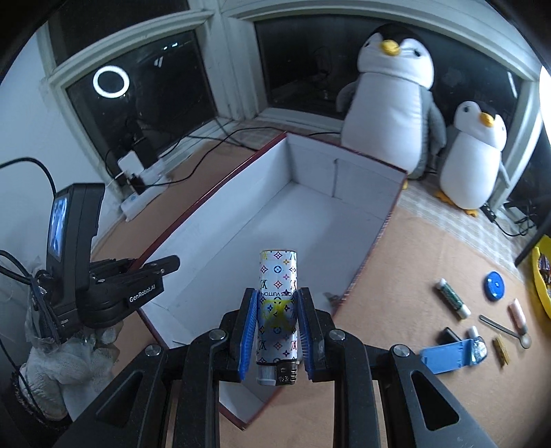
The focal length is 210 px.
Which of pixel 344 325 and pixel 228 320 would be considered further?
pixel 344 325

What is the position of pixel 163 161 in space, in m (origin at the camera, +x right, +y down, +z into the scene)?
(-0.288, -0.197, 0.458)

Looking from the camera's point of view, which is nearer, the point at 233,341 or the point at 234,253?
the point at 233,341

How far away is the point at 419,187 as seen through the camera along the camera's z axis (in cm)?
33.7

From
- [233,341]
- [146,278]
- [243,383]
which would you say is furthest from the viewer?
[243,383]

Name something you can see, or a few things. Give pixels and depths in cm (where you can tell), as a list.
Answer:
- green-and-white tube (452, 297): 20.3 cm
- white lighter (278, 293): 11.7 cm
- blue holder (448, 355)
- blue cap (494, 285)
- spoon (505, 328)

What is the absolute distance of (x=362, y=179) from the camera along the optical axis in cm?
27.4

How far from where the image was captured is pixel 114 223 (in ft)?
1.234

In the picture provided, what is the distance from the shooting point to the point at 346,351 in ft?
0.218

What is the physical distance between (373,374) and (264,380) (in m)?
0.063

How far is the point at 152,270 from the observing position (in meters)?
0.174

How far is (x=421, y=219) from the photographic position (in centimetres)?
29.6

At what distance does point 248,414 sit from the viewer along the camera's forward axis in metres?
0.124

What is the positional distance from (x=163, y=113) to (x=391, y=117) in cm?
51.5

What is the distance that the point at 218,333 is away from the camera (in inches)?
3.05

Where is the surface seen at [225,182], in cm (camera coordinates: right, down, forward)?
(-6.2, -6.9, 24.5)

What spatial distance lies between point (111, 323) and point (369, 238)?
31.4 centimetres

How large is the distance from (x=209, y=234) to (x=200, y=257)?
0.119ft
